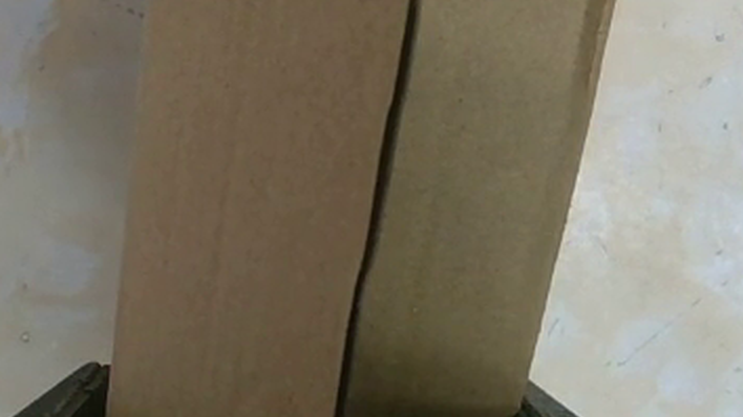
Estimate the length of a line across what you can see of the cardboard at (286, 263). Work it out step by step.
Actual span ~ 5.2 cm
Edges: (127, 246), (544, 293)
Span in the image = sqrt((544 - 127)**2 + (293 - 246)**2) = 420 px
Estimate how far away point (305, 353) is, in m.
0.101
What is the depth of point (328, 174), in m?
0.096
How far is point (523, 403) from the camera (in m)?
0.124
